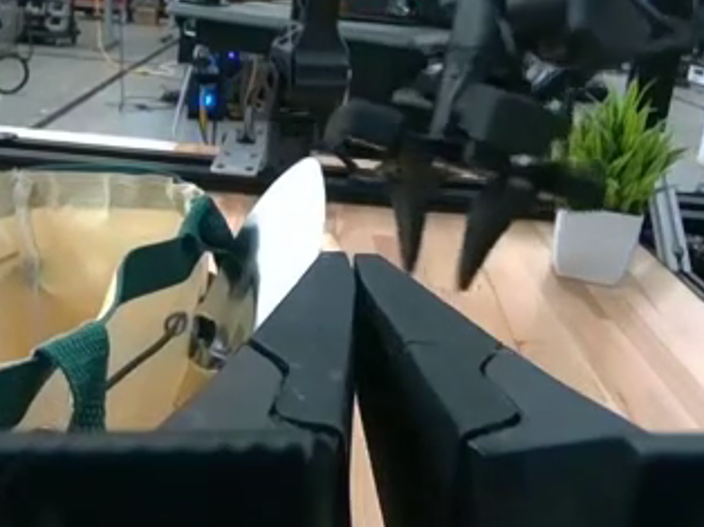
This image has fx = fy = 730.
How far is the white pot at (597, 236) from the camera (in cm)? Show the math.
True size ≈ 5.1 cm
Edges: (555, 242), (633, 251)
Size in pixels = √((633 − 555)² + (251 − 242)²) = 79 px
Distance from the camera = focal length × true size ÷ size in pixels = 730 × 5.1 ÷ 79 = 47.1 cm
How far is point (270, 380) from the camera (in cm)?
6.7
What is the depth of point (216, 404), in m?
0.063
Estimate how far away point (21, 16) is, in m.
3.981
